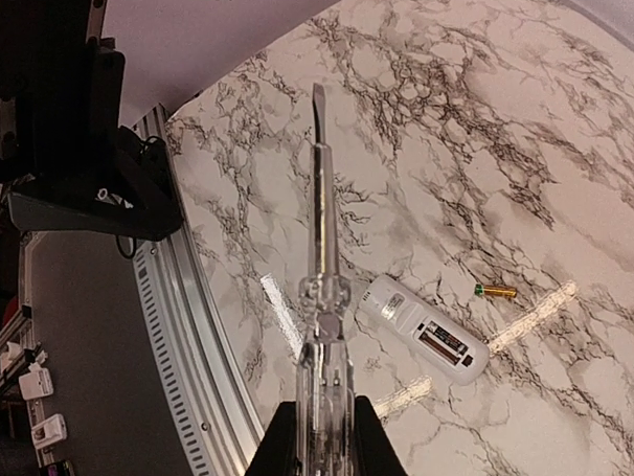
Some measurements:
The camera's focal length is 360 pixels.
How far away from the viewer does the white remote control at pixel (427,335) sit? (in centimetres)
32.4

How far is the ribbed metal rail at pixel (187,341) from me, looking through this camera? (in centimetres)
44.3

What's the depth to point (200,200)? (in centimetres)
52.2

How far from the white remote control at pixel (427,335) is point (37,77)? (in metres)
0.347

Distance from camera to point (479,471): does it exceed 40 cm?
No.

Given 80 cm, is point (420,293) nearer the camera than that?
Yes.

